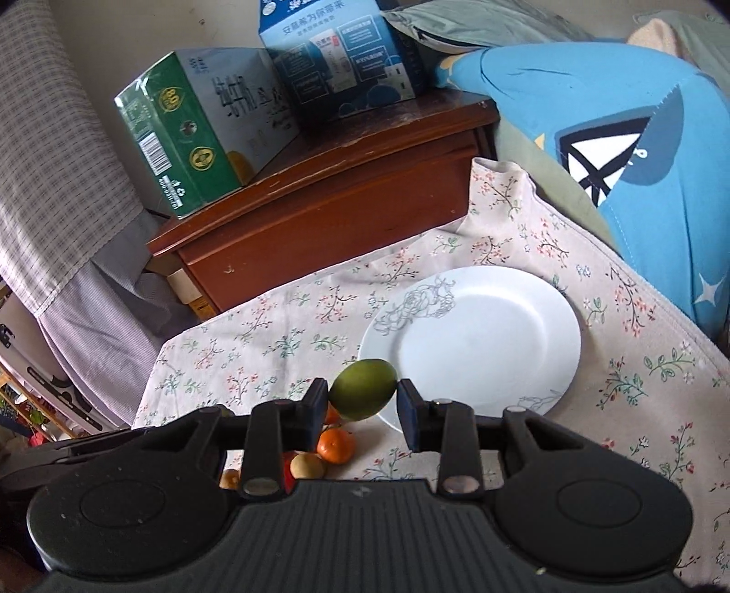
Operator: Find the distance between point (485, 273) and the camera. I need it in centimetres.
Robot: 35.3 cm
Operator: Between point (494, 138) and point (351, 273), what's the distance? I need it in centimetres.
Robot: 26.4 cm
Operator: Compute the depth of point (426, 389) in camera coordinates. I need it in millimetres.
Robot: 285 mm
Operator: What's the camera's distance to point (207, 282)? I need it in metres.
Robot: 0.479 m
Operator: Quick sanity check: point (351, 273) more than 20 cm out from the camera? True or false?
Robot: true
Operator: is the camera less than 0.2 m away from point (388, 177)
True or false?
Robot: false
